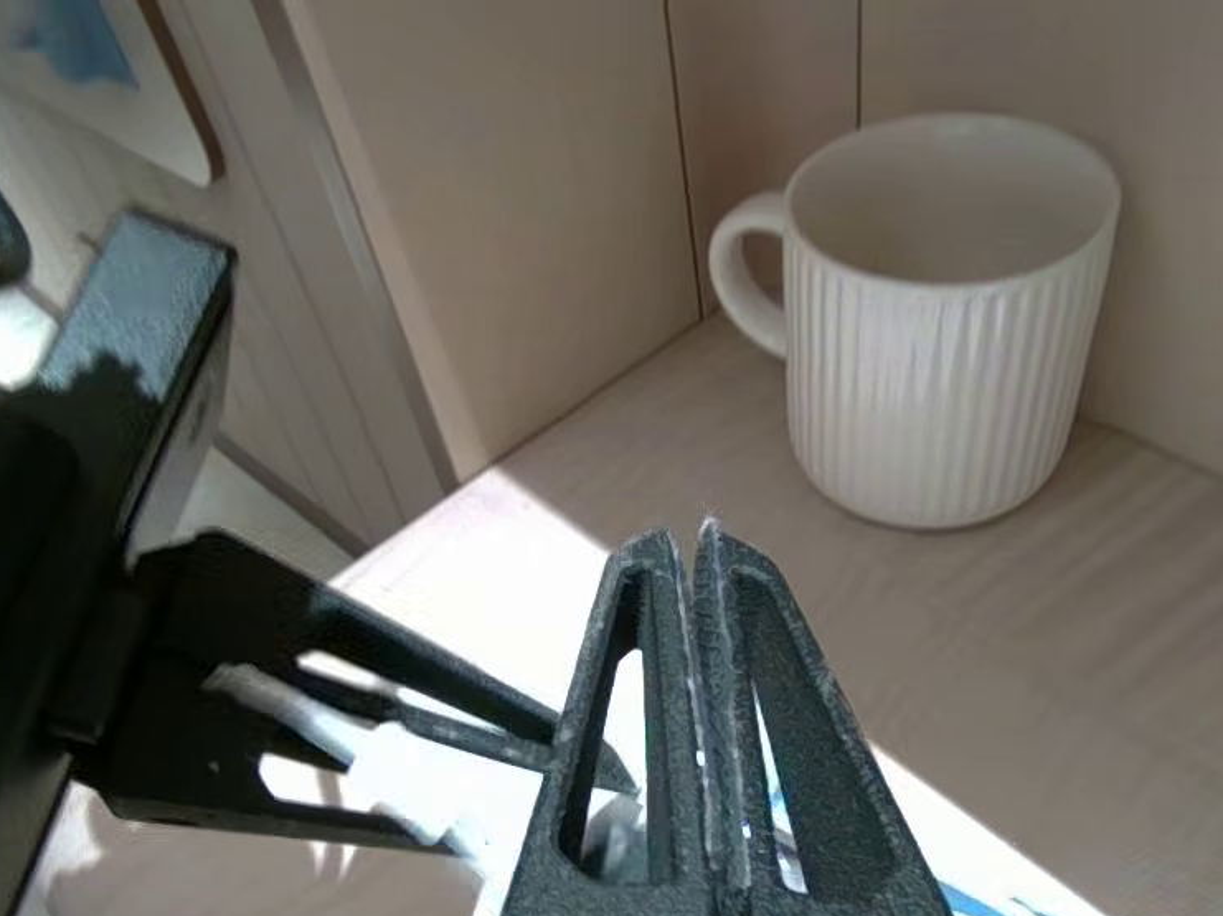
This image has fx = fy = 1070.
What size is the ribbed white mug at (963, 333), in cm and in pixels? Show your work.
Actual span ≈ 12.2 cm
Opposite edges: (865, 129), (1039, 491)
Span in pixels = √((1039 − 865)² + (491 − 129)²) = 402 px
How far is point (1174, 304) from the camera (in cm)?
30.8
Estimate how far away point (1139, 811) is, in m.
0.269
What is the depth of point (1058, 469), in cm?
34.4
